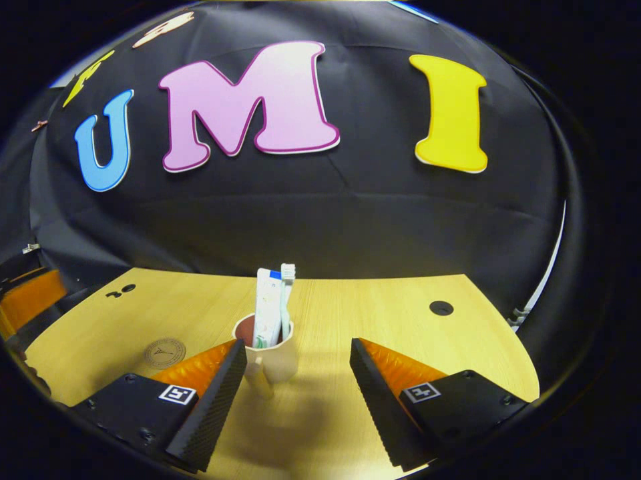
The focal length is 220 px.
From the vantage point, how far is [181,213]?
0.433m

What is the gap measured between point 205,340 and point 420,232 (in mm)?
507

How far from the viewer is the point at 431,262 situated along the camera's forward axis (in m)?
0.482

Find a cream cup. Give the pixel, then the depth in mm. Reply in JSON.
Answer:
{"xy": [273, 360], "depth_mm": 212}

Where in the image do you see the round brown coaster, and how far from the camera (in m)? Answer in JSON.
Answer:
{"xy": [165, 353], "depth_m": 0.257}

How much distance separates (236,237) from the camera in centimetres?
47.3

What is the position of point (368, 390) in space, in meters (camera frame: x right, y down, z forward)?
(0.030, 0.093, 0.088)

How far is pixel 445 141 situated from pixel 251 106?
37.6cm

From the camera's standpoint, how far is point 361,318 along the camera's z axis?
38.3 cm

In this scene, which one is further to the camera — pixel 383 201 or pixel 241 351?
pixel 383 201

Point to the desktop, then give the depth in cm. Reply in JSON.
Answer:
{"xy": [374, 313], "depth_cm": 39.4}

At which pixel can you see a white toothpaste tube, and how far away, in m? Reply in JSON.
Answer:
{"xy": [267, 308], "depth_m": 0.257}

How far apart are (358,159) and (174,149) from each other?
1.242ft

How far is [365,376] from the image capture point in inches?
3.86

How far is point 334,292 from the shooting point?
1.567 ft

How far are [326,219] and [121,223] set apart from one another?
611 millimetres

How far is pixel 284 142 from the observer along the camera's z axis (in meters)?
0.353

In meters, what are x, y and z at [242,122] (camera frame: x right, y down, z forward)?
(-0.137, -0.252, 0.324)

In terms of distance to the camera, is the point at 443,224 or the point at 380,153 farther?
the point at 443,224

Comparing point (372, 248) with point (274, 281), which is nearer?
point (274, 281)

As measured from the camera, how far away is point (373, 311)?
400mm
